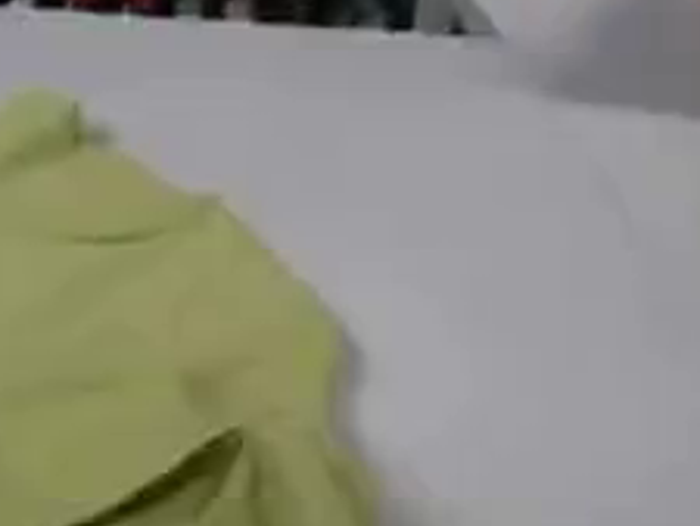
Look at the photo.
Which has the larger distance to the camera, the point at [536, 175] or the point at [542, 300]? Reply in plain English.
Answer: The point at [536, 175], by depth.
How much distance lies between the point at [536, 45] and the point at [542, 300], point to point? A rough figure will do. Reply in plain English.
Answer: Estimated: 36 cm.
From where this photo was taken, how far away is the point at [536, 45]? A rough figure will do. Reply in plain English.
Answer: Maybe 74 cm.
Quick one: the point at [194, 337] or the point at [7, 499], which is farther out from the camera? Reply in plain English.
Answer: The point at [194, 337] sits farther back.
